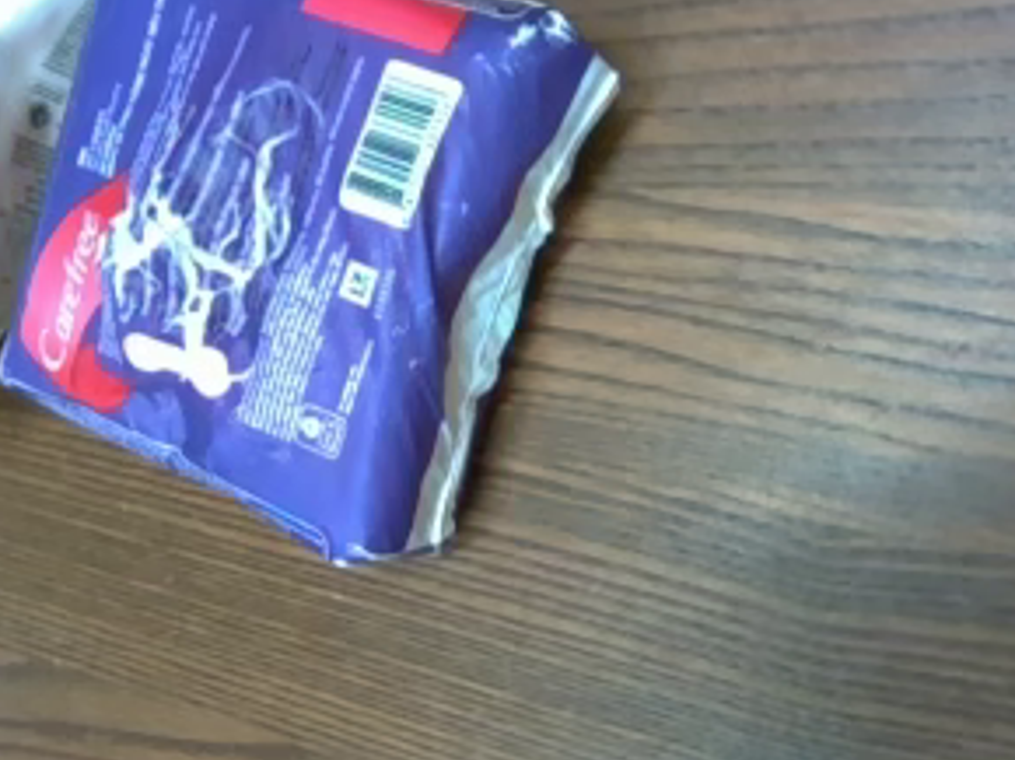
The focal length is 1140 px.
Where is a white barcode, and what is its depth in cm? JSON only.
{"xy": [414, 103], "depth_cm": 24.1}
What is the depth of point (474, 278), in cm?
25.9
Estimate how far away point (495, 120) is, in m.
0.240
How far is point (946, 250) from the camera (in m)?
0.247
